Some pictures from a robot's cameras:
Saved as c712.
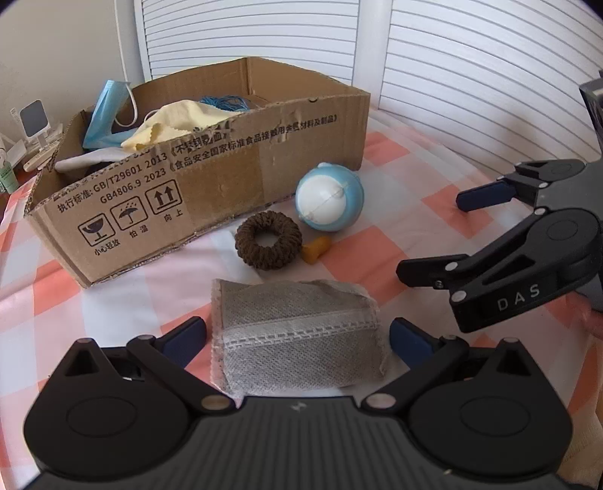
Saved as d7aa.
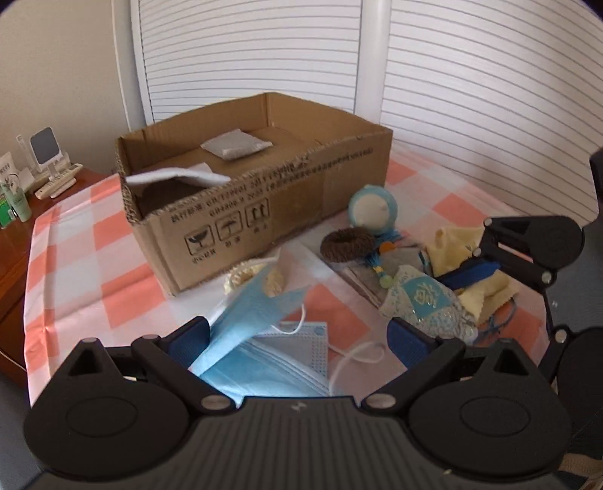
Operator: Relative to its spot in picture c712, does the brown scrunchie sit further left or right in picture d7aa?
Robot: Right
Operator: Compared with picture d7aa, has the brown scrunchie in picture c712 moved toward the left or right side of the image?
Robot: Left
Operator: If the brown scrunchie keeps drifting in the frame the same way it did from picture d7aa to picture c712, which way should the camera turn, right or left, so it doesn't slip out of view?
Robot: Left
